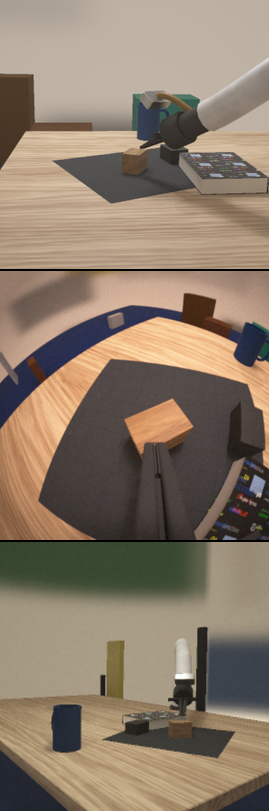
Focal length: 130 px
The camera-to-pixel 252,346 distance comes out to 19.5 cm.
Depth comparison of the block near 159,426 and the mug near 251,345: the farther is the mug.
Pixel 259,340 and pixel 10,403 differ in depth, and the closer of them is pixel 259,340.
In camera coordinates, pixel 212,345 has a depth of 31.0 cm.
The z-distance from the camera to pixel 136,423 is 13.5 cm.
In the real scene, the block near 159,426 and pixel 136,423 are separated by 2.5 cm, point to point.
